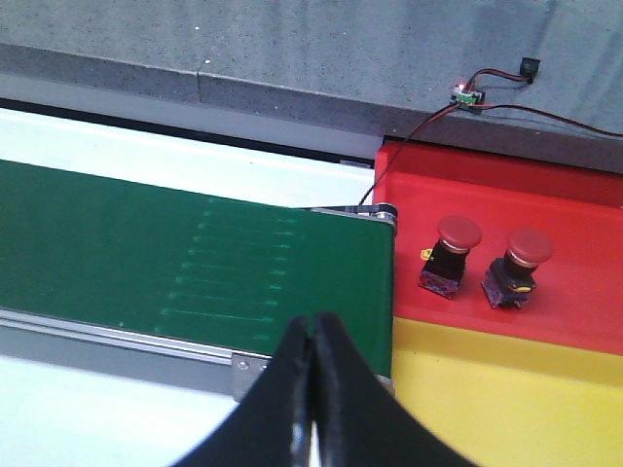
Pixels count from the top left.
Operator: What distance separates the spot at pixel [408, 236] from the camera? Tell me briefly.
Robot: Estimated at 20.4 inches.
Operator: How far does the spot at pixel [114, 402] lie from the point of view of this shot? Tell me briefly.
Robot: 14.5 inches or so.
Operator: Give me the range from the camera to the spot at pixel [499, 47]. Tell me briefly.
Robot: Roughly 25.9 inches from the viewpoint.
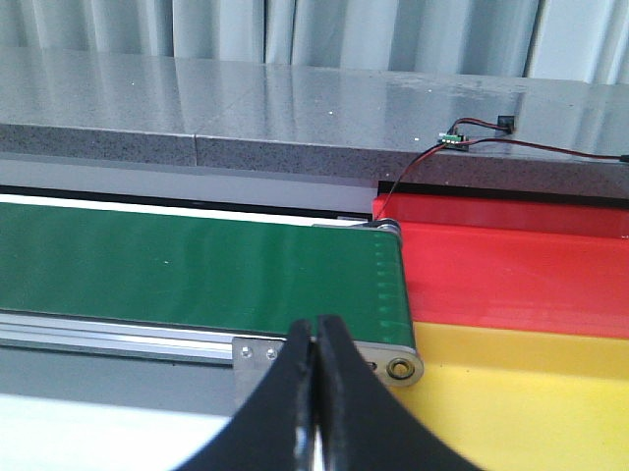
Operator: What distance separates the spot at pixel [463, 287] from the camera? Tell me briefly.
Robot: Estimated at 18.3 inches.
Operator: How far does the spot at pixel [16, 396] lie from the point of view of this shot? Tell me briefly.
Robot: 13.0 inches or so.
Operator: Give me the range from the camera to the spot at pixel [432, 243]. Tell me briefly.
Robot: Roughly 21.4 inches from the viewpoint.
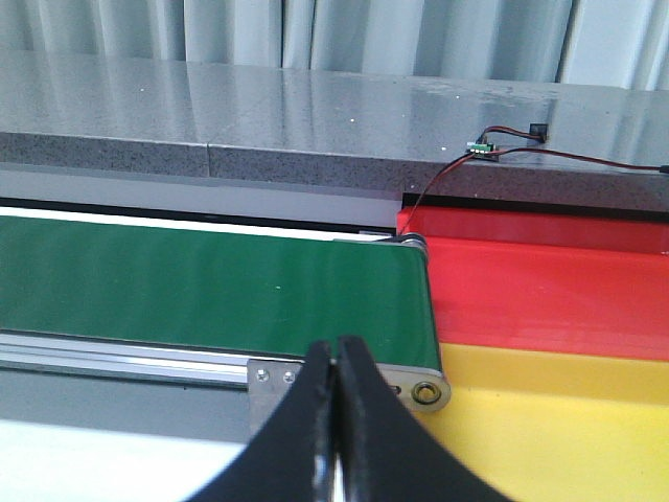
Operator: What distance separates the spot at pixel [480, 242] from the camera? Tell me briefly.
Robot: Estimated at 22.9 inches.
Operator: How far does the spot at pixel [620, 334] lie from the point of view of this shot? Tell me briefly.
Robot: 17.1 inches or so.
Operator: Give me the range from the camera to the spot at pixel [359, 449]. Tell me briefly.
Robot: Roughly 2.9 inches from the viewpoint.
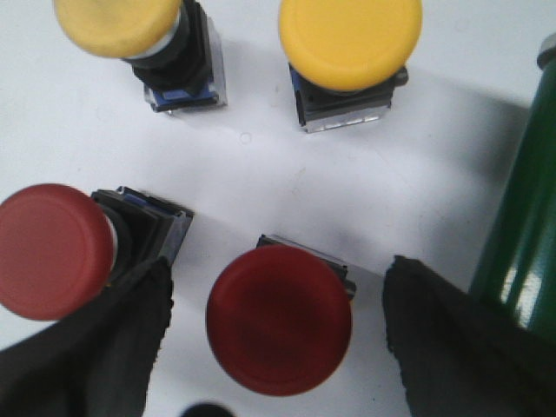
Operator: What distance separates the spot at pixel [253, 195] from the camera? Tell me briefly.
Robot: Estimated at 7.4 inches.
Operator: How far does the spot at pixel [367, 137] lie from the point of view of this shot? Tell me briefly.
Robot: 7.3 inches or so.
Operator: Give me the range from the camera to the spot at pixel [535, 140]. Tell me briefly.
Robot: Roughly 4.6 inches from the viewpoint.
